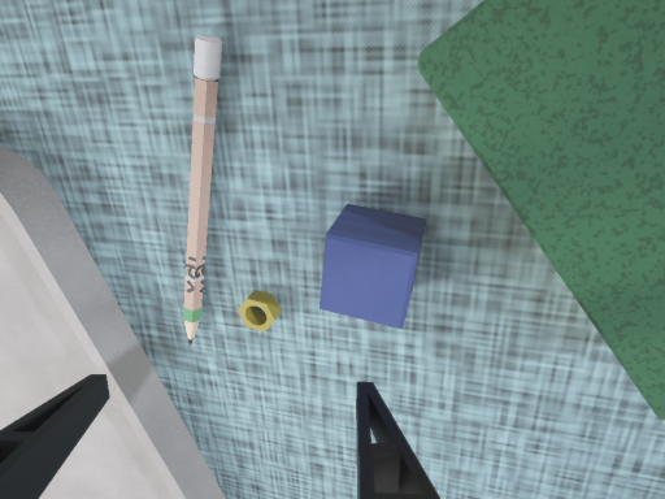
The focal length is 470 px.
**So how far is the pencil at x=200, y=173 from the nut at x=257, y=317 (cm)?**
Around 5.8 cm, point to point.

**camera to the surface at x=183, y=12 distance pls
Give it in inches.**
Looks like 5.4 in.

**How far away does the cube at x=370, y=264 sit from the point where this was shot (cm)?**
Estimated at 12.7 cm.

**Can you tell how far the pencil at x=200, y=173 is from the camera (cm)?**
About 15.1 cm from the camera.

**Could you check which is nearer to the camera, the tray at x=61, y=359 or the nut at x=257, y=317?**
The nearer one is the nut.

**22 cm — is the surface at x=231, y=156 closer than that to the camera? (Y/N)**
Y

